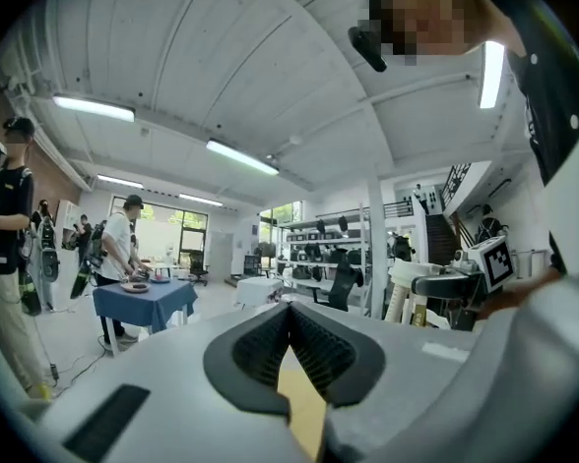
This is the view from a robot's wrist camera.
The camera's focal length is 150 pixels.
> Give me the depth of the spot at [324, 238]. No need to be exact.
roughly 2.8 m
> Any idea how far the spot at [324, 238] is from the spot at [206, 159]? No need to be exact.
roughly 2.8 m
> Is the camera more than 1 m away from the spot at [404, 160]?
yes
> If I'm looking through this camera, how far away is the spot at [206, 159]? No need to be exact.
roughly 2.5 m
> For this photo, is the spot at [257, 289] or the spot at [299, 291] closer to the camera?
the spot at [257, 289]
> Estimate how far from the lens the spot at [382, 210] is. No need to be exact.
roughly 2.5 m
